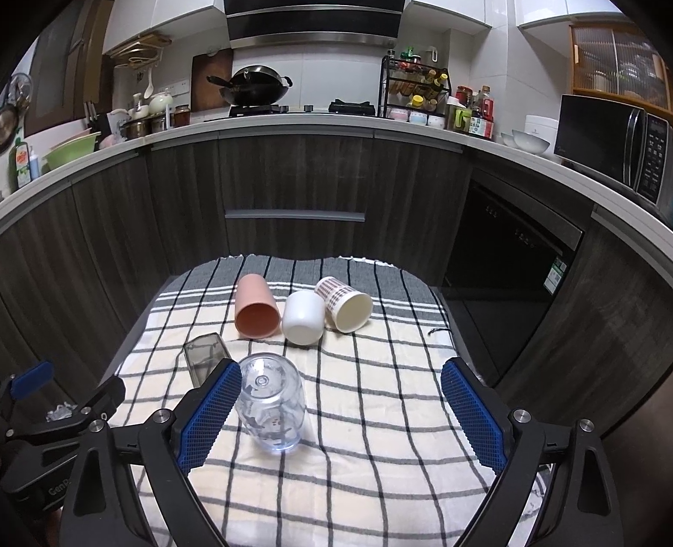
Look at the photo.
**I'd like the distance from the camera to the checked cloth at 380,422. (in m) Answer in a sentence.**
The depth of the checked cloth at 380,422 is 0.298 meters.

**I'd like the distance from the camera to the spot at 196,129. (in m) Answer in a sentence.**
The depth of the spot at 196,129 is 0.806 meters.

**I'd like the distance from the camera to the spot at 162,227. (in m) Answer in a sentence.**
The depth of the spot at 162,227 is 1.062 meters.

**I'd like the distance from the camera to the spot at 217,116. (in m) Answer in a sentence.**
The depth of the spot at 217,116 is 1.253 meters.

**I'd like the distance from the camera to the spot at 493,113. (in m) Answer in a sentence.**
The depth of the spot at 493,113 is 0.835 meters.

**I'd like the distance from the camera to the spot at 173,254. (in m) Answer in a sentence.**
The depth of the spot at 173,254 is 1.146 meters.

